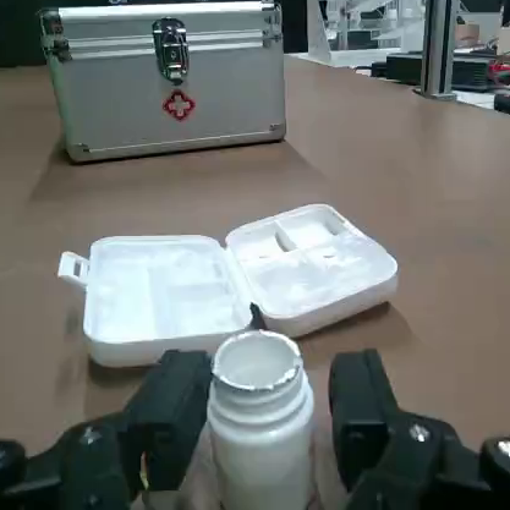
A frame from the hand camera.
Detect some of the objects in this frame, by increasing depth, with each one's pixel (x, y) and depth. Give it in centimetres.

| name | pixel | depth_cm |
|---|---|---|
| white plastic device | [307, 269] | 25.9 |
| silver metal case | [127, 81] | 49.5 |
| cardboard box | [469, 34] | 161.8 |

